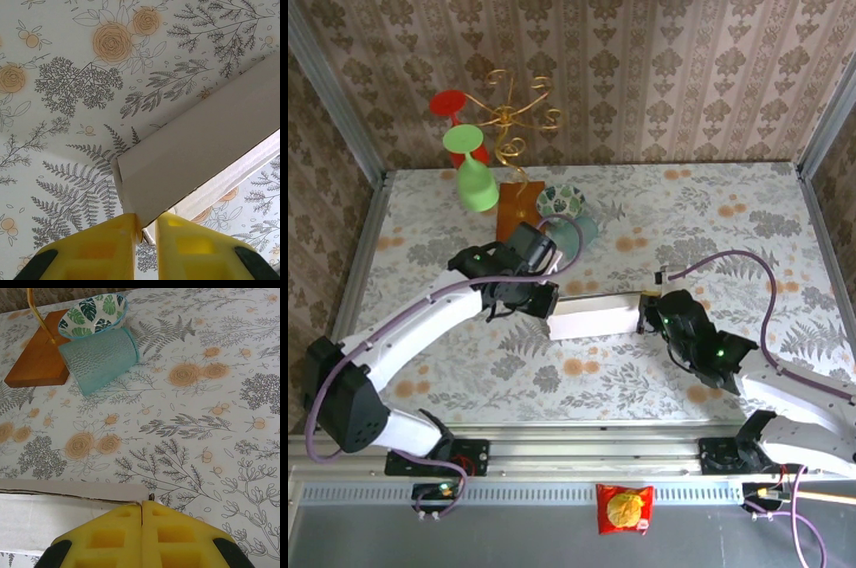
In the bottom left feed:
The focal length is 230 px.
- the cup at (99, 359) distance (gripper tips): 247 millimetres.
